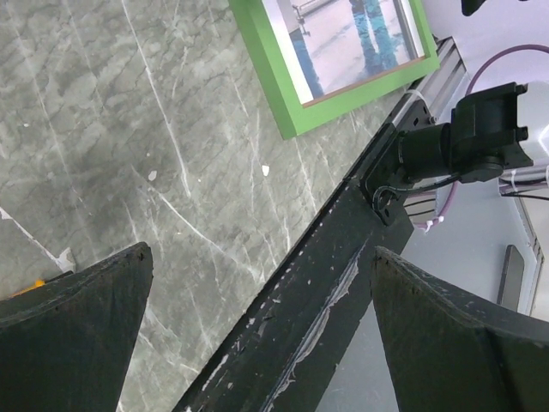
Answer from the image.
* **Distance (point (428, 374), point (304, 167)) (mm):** 290
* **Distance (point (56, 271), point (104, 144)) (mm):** 87
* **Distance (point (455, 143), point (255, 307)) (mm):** 266
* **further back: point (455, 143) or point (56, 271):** point (455, 143)
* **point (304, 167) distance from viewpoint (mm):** 370
